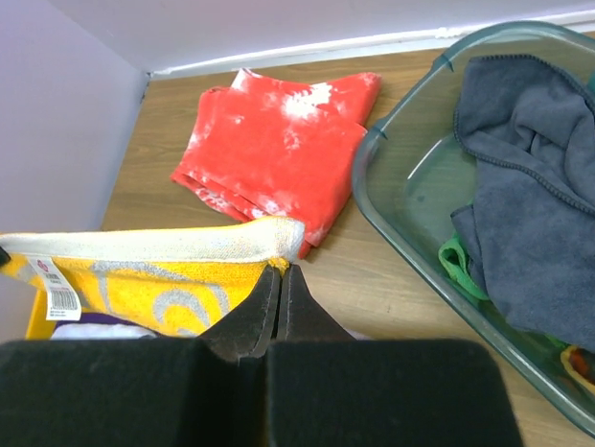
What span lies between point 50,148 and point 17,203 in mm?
114

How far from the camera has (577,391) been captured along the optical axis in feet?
0.911

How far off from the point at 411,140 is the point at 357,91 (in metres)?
0.103

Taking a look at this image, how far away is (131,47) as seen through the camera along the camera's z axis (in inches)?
28.81

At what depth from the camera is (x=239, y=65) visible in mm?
669

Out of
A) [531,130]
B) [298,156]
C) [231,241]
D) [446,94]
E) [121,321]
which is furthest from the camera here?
[121,321]

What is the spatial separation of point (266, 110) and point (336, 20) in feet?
0.526

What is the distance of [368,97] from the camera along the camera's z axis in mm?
478

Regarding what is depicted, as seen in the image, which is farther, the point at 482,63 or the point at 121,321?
the point at 121,321

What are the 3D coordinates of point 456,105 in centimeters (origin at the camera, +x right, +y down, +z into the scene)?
(17.3, -12.9, 40.5)

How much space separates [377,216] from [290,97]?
0.245m

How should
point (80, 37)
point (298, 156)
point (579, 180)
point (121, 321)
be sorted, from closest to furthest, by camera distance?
point (579, 180) → point (298, 156) → point (121, 321) → point (80, 37)

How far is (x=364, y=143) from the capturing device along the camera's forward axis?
40.4cm

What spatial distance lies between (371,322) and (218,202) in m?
0.273

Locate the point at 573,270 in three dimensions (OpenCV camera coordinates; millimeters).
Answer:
(214, 36, 287)

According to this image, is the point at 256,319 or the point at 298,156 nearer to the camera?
the point at 256,319

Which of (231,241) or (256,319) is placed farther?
(231,241)

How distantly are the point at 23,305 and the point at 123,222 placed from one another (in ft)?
0.733

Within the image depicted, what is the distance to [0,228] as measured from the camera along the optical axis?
2.053 ft

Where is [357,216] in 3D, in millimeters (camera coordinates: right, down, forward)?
(76, -9, 476)

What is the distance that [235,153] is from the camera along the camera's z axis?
1.844 ft

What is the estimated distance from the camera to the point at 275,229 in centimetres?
13.9

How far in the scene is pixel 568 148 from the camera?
13.41 inches
